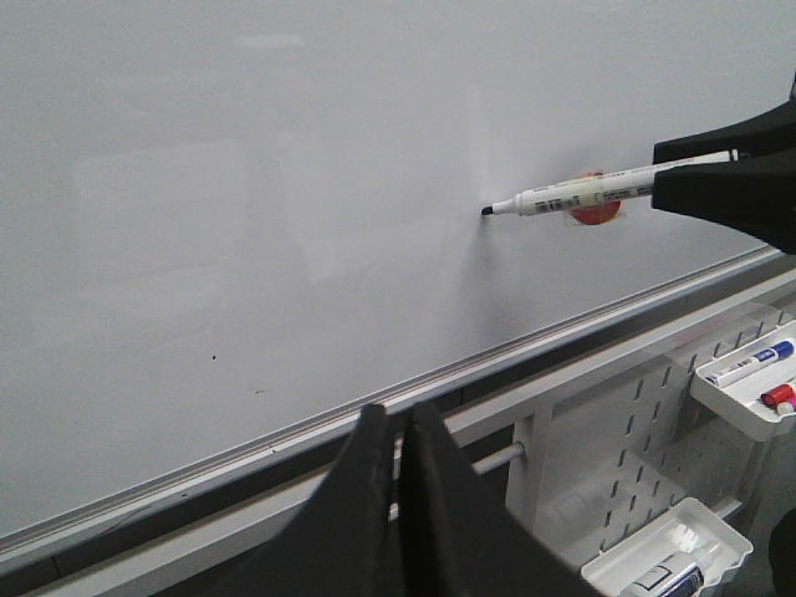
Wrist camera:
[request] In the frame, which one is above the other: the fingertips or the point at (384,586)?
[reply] the fingertips
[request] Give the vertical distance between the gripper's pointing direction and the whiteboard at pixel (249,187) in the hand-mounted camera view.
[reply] 1.2 centimeters up
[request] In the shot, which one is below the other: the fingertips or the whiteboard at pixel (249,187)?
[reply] the fingertips
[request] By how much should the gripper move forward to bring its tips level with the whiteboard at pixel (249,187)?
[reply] ~17.2 centimeters
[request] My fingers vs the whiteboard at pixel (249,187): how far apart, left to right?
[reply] 6.4 centimeters left
